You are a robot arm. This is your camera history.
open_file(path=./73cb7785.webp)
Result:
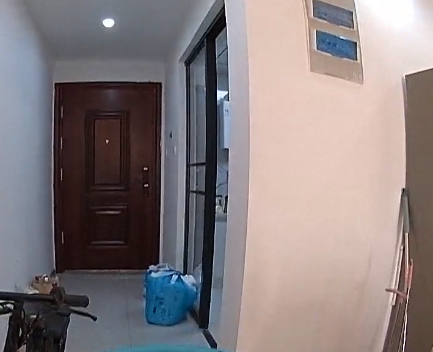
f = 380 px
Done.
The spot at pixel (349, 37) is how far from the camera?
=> 5.9 ft
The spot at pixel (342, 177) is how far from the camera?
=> 5.9 ft
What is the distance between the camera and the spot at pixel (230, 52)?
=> 6.2 ft
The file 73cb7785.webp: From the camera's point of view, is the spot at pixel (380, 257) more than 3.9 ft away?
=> yes
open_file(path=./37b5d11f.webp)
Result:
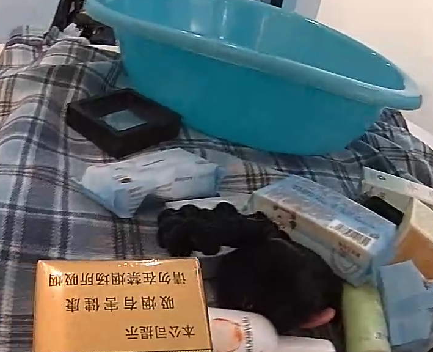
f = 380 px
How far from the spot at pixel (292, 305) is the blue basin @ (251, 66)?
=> 0.5 ft
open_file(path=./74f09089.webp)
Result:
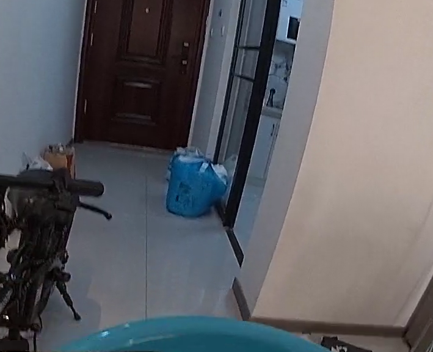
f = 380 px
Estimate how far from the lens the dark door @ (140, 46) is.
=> 12.0 ft
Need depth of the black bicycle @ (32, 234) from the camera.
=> 3.2 ft
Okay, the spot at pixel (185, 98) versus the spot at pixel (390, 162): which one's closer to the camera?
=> the spot at pixel (390, 162)
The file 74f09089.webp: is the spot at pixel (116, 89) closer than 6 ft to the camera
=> no
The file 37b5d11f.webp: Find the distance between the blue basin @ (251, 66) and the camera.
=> 0.8 ft
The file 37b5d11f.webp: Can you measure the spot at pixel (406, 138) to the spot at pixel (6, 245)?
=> 1.5 ft
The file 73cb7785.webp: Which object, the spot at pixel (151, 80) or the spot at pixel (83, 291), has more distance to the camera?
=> the spot at pixel (151, 80)
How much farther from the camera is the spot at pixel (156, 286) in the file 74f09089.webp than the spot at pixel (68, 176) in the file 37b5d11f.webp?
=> 5.0 ft
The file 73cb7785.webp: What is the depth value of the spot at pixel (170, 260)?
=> 12.2 ft
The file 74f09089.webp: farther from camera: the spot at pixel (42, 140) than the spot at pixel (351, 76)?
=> yes
